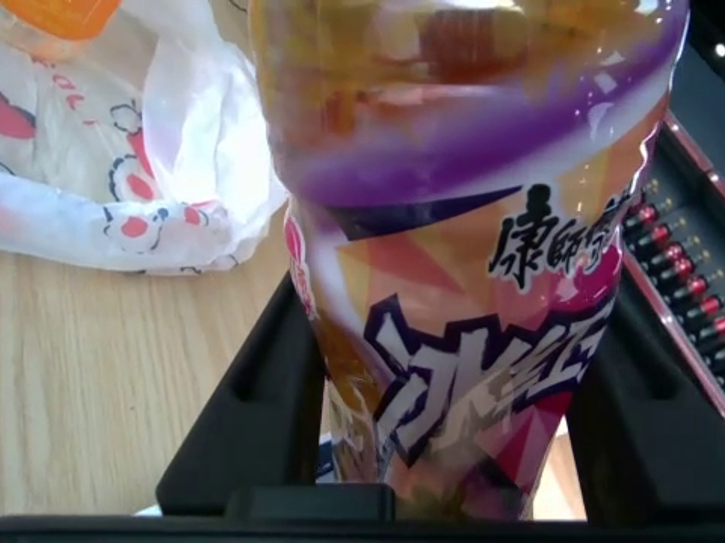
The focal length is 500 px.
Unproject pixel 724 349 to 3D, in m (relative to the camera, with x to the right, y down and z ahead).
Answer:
(1.146, 0.247, 1.464)

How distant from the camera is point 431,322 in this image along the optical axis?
75mm

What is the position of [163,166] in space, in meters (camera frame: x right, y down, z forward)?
(-0.118, -0.063, 0.303)

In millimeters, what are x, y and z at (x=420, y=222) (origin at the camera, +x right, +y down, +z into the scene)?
(8, -7, 66)

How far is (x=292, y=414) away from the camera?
77 millimetres

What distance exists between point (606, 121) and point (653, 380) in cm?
4.6

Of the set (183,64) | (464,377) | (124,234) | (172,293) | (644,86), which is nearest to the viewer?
(644,86)

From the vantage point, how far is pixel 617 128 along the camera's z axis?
2.42 inches

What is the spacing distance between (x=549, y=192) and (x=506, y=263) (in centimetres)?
1.2

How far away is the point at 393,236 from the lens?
0.07m

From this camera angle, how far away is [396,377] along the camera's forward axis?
0.08 metres

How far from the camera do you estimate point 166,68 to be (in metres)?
0.35

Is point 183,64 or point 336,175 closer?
point 336,175

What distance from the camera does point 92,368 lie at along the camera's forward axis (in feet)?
0.68

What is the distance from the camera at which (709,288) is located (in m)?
1.54

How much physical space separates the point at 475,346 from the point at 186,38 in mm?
374

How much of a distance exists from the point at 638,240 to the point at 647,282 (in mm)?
161

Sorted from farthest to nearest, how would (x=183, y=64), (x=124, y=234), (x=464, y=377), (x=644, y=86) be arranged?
(x=183, y=64) → (x=124, y=234) → (x=464, y=377) → (x=644, y=86)

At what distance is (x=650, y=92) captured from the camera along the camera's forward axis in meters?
0.06

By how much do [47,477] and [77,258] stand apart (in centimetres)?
8.1

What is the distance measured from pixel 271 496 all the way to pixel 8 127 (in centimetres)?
24.6

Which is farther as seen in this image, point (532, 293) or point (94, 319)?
point (94, 319)

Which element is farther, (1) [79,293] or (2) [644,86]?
(1) [79,293]
